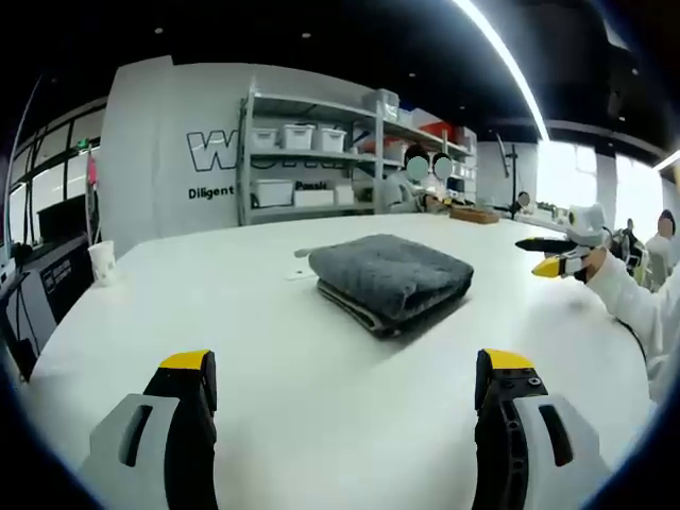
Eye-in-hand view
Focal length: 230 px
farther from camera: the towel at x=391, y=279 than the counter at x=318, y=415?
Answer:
Yes.
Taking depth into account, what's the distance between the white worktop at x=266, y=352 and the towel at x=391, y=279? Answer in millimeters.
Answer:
141
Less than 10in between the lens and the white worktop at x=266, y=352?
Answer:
Yes.
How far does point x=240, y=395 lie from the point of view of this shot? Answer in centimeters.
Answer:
13.8
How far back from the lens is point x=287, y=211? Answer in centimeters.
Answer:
217.1
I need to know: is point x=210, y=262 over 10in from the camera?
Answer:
Yes.
